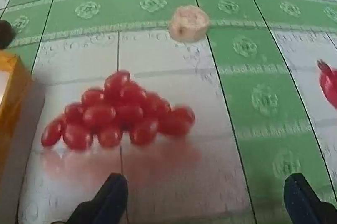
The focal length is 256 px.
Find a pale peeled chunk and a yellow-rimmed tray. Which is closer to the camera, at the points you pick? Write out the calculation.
Pale peeled chunk: at (189, 24), depth ≈ 17.8 cm
Yellow-rimmed tray: at (0, 113), depth ≈ 9.7 cm
Comparison: 9.7 < 17.8
Closer to the camera: yellow-rimmed tray
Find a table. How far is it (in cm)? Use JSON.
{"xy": [250, 55], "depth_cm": 19.2}
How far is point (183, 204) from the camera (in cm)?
13.0
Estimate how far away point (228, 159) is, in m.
0.15
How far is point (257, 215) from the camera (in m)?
0.13
